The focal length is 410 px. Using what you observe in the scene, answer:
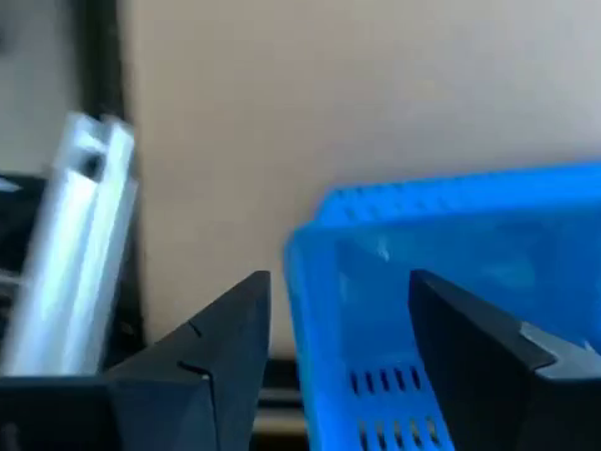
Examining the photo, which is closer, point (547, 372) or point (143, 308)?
point (547, 372)

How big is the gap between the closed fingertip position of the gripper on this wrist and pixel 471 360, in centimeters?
3.8

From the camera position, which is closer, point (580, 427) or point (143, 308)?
point (580, 427)

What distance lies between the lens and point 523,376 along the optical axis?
61mm

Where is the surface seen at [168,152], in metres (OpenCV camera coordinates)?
(-0.073, -0.041, 0.229)

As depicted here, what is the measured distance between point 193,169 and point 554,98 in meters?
0.201

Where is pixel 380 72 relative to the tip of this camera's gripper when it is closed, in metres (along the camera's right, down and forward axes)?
(0.027, -0.098, 0.101)

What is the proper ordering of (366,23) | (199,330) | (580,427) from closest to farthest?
(580,427) < (199,330) < (366,23)

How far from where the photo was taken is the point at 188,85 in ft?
0.704

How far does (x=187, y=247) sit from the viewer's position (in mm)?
254

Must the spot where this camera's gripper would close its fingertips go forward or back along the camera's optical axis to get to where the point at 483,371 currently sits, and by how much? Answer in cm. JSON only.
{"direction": "back", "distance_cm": 3.7}

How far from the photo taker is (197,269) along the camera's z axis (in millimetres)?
261

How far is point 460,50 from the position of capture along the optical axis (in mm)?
204

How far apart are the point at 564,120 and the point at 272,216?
172 mm

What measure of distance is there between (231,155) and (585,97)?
0.639ft

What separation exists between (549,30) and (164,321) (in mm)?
282

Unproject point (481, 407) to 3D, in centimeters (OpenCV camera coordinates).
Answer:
(3.3, 3.3, 7.3)

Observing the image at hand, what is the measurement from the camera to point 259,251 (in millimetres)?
254

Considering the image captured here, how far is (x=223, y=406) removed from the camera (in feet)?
0.211

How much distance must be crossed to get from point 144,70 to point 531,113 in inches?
8.14

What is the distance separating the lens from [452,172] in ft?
0.758

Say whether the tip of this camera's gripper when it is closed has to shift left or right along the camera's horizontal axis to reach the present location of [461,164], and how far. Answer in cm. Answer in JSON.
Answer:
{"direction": "right", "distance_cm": 7.8}

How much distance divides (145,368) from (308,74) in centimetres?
18.3

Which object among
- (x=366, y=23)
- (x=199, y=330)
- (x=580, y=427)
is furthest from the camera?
(x=366, y=23)

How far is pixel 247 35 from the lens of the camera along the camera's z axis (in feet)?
0.666

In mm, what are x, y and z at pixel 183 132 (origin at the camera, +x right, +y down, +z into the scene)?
(-64, -51, 224)

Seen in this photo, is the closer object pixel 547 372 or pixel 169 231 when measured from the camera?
pixel 547 372
